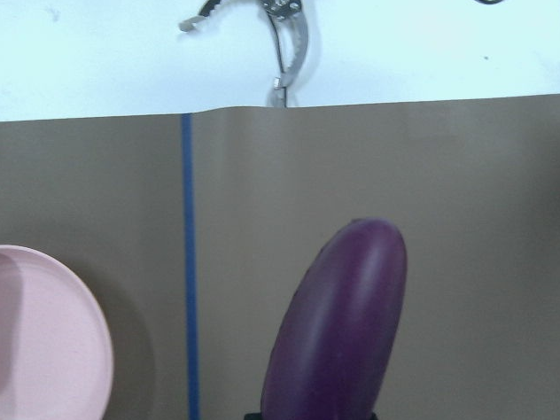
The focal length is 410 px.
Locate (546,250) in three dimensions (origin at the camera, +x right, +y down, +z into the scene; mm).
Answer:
(224, 34, 345)

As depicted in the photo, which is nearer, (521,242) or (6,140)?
(521,242)

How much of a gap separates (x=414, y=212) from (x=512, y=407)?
179 millimetres

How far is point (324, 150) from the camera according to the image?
37.2cm

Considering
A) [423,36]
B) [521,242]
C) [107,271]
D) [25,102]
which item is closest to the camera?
[521,242]

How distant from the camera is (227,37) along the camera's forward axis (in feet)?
1.62

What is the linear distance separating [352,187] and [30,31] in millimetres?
460

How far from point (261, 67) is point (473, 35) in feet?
0.79

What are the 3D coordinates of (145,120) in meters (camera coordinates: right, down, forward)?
(-0.127, -0.084, 0.391)

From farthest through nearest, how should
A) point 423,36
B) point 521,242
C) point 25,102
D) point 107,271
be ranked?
point 25,102
point 423,36
point 107,271
point 521,242

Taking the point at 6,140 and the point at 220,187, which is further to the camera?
the point at 6,140

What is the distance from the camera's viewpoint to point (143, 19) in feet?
1.67

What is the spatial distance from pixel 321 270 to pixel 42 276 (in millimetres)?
337

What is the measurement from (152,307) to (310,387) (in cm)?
28.1

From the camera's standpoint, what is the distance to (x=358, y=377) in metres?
0.12

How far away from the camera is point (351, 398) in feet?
0.41

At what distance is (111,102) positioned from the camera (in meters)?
0.50

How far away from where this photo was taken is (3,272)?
0.38 metres

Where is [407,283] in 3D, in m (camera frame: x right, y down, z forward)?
(0.110, 0.064, 0.355)

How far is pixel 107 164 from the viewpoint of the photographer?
39.0cm

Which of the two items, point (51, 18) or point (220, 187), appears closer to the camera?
point (220, 187)

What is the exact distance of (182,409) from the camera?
363 mm

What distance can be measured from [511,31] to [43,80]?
557 millimetres
